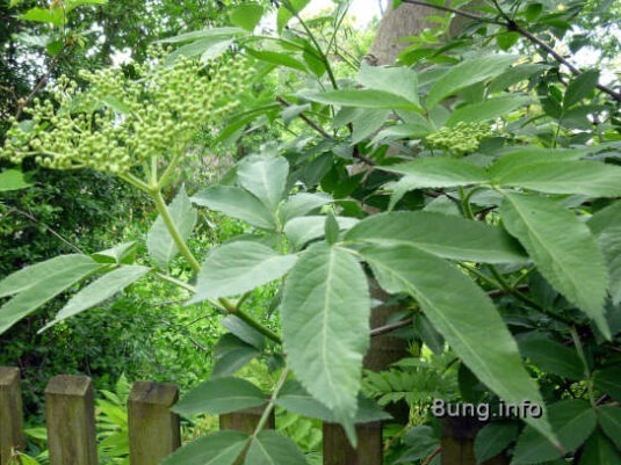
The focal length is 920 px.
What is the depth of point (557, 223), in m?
0.528
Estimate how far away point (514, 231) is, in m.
0.531
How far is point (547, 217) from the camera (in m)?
0.532
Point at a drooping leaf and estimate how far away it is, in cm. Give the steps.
Pixel: (460, 320)
Edge pixels: (378, 246), (553, 436)
Apparent size = √((553 − 378)² + (436 − 246)²) = 258 px
Actual size ≈ 13.7 cm
Depth = focal length × actual size ÷ apparent size = 920 × 13.7 ÷ 258 = 48.9 cm
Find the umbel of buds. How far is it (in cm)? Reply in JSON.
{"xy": [125, 114], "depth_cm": 65.3}
